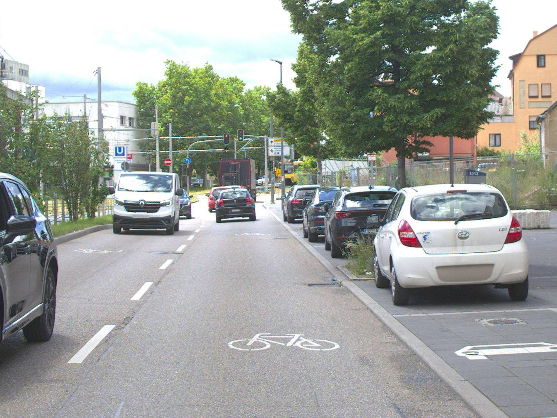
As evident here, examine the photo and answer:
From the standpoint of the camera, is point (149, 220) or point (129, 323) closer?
point (129, 323)

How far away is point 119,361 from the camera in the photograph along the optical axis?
1062 cm

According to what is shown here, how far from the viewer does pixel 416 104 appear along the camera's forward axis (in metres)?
19.0

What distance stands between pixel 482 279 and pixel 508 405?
20.3 feet

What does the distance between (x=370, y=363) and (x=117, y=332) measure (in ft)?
10.4

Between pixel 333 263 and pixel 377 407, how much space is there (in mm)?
14868

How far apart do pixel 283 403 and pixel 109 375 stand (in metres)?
1.90

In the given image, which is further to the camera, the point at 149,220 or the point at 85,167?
the point at 85,167

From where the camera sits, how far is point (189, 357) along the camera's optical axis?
10804mm

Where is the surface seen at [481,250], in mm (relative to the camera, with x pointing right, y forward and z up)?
(2466, 14490, -497)

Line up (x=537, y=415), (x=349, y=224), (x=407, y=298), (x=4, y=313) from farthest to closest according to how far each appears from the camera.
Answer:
(x=349, y=224) → (x=407, y=298) → (x=4, y=313) → (x=537, y=415)

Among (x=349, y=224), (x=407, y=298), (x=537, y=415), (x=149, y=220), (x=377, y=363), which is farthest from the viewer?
(x=149, y=220)

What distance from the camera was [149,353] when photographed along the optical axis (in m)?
11.2

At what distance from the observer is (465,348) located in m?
11.2

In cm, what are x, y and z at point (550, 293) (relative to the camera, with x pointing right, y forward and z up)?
(369, 1616, -114)

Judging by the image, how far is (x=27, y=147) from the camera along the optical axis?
27725 mm

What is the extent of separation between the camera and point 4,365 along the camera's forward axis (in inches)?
365

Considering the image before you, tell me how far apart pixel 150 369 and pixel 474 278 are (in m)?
5.58

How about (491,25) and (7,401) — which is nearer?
(7,401)

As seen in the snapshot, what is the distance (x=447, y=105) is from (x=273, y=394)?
477 inches

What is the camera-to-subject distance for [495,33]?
20176 mm

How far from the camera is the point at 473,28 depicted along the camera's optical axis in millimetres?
18450

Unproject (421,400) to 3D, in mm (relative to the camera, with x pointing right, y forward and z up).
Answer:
(1064, 8867, -1413)
